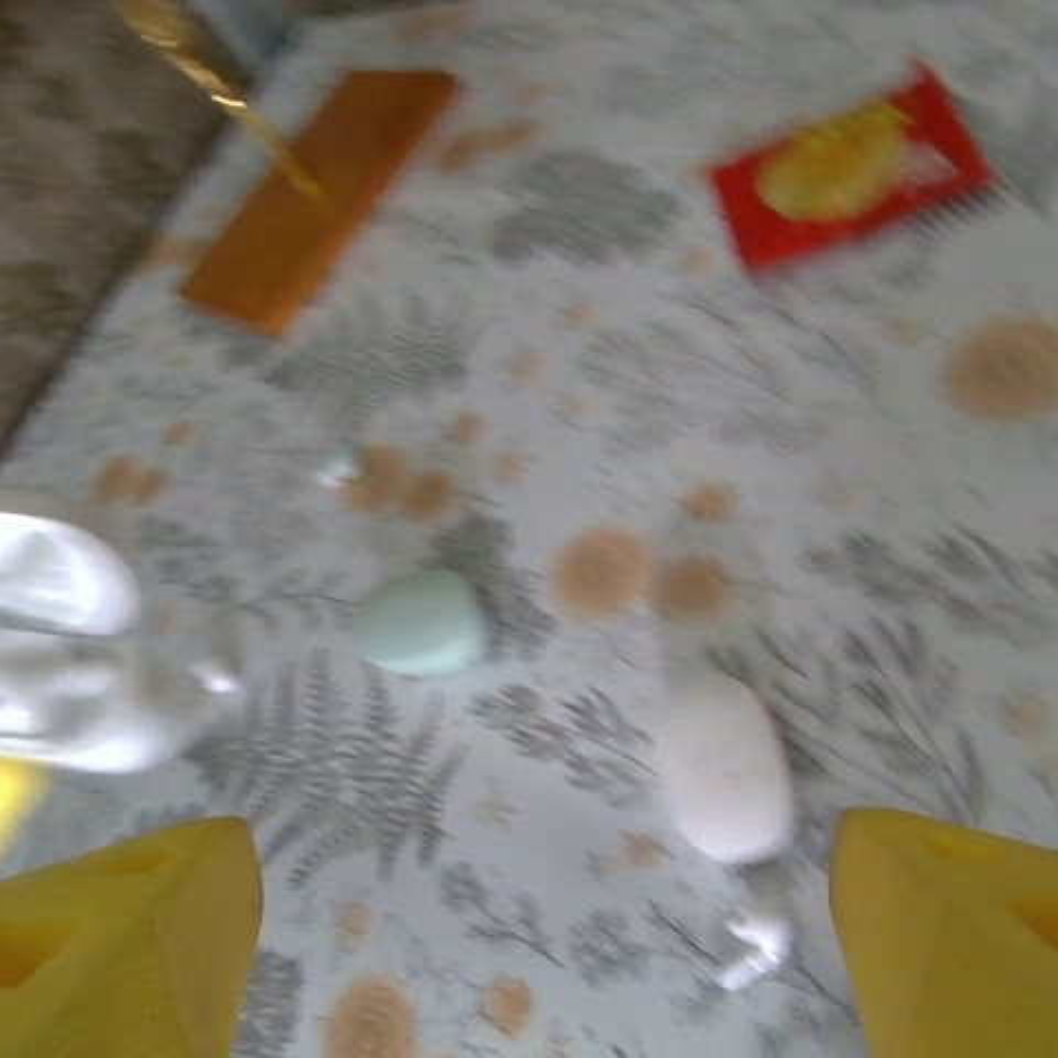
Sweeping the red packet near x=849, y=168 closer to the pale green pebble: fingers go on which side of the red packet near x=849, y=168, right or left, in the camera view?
right
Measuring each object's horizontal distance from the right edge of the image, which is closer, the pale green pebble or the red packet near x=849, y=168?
the red packet
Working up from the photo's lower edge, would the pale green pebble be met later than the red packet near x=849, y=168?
no
